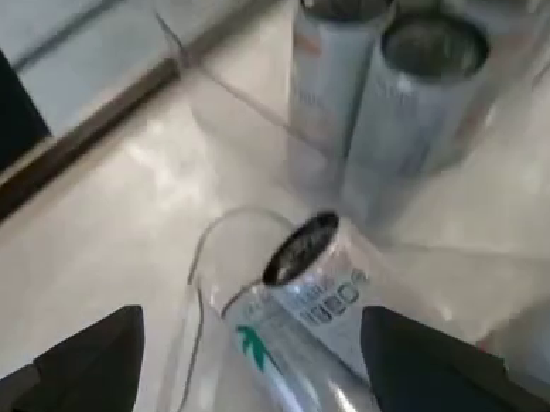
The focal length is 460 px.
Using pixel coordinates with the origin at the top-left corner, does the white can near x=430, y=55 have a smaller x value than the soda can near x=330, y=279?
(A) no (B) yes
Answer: A
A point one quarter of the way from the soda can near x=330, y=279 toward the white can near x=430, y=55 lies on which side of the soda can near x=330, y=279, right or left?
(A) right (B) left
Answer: A
